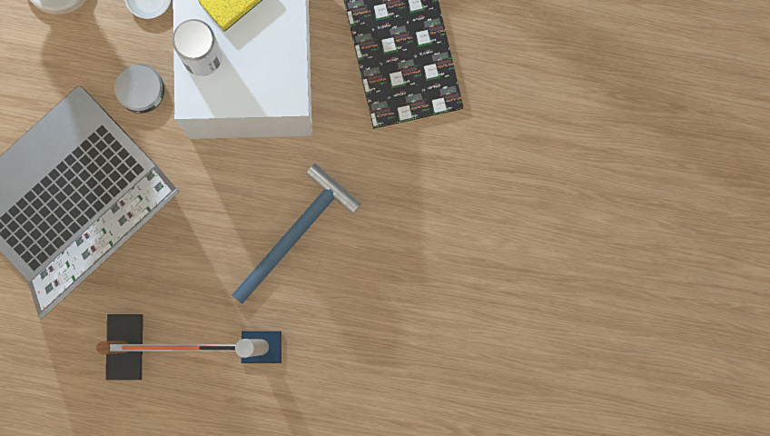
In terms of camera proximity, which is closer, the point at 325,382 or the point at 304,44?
the point at 304,44

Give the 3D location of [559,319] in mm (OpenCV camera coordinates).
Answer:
(312, 181, 2256)

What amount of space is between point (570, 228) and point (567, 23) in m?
0.38

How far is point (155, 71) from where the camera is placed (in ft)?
7.37

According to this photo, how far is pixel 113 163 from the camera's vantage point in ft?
7.37

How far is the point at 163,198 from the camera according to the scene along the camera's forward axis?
2.09m

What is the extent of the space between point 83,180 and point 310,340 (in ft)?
1.62

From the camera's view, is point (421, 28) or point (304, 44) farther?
point (421, 28)

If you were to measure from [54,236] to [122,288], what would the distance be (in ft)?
0.49

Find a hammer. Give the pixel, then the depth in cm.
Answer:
(299, 228), 223.3 cm

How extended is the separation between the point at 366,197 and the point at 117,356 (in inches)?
20.48

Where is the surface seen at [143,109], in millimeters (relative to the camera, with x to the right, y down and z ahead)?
(-428, -193, 2240)

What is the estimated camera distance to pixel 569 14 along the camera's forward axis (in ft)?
7.58

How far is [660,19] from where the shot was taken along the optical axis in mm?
2315

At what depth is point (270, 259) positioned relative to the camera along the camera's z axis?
2.23 meters

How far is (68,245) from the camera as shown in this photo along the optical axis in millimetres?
2230

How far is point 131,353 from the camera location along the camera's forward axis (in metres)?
2.21
